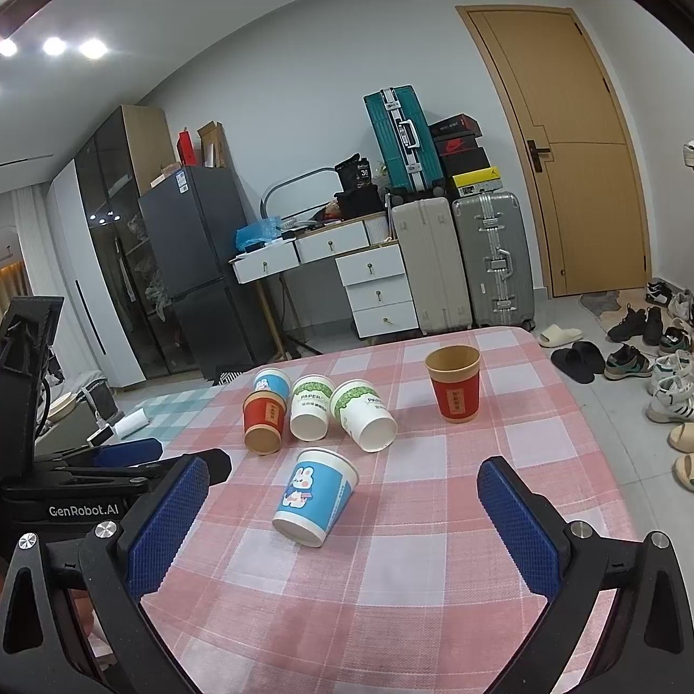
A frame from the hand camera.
Query: Would it be wrong to say the red cup at x=459, y=388 is in the right half of the picture?
Result: no
Query: Hauling the blue paper cup at x=323, y=480 over to the red cup at x=459, y=388, which side of the blue paper cup at x=323, y=480 is the leading side, right or left?
Result: right
